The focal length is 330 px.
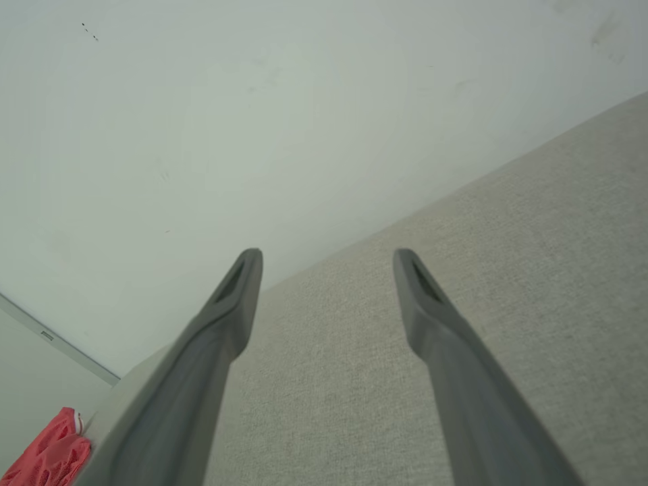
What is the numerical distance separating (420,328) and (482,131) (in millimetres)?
580

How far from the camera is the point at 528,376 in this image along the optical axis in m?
0.20

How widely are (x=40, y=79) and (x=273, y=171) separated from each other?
472 mm

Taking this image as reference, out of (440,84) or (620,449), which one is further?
(440,84)

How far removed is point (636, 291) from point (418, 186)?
0.45m

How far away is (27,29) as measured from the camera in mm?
552

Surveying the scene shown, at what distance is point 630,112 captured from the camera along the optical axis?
336mm

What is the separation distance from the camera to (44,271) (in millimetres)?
854

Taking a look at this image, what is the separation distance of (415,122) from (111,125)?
576 mm

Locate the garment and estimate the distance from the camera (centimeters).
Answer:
(50, 453), 47.2 centimeters

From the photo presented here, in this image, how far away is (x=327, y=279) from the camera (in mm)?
443

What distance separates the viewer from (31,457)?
521 millimetres

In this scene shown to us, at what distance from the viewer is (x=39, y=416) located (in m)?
0.86

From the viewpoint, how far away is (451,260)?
31.6cm

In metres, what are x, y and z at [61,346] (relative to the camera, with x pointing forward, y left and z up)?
(0.985, 0.801, -0.317)

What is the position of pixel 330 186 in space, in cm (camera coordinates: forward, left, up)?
(64.5, -1.3, 11.1)

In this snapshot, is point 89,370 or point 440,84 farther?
point 89,370

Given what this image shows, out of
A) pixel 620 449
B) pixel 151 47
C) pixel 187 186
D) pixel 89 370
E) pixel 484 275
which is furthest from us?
pixel 89 370
